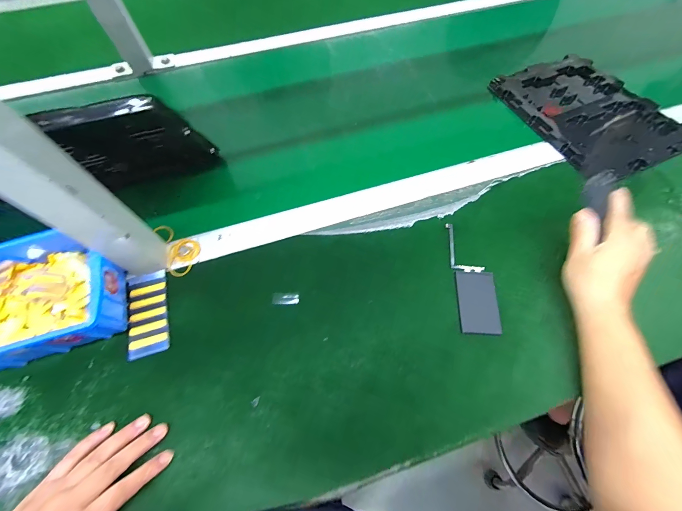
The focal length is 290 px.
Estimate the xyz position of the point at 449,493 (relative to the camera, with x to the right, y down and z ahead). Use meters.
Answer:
(0.337, 0.743, 0.915)

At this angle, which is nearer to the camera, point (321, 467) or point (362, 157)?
point (321, 467)

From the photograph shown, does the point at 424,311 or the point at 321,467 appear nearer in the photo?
the point at 321,467

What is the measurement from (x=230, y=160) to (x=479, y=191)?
1.310 ft

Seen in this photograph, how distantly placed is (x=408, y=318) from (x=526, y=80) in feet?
1.748

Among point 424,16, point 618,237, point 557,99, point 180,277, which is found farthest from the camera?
point 424,16

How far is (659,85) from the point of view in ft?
4.161

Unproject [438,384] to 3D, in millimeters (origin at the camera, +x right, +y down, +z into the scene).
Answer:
(111, 146, 331)

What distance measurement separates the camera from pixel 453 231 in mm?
408

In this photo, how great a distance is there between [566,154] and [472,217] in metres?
0.212

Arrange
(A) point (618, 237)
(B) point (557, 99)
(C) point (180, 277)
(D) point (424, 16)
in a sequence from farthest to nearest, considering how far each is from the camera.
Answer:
1. (D) point (424, 16)
2. (B) point (557, 99)
3. (C) point (180, 277)
4. (A) point (618, 237)

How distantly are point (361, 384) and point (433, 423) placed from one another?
0.277ft

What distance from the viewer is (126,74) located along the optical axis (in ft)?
1.927

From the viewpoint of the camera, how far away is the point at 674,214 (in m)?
0.428

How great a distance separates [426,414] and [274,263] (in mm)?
255

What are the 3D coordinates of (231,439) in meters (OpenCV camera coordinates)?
(-0.116, 0.194, 0.309)

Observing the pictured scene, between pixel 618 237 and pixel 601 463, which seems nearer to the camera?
pixel 601 463

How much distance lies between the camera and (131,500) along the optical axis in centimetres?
27.9

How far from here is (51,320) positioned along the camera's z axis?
1.103ft

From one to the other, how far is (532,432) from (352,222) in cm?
75.7

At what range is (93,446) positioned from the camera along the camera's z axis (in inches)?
11.44

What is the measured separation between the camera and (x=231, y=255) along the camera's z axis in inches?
15.84

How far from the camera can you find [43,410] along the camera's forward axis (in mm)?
322
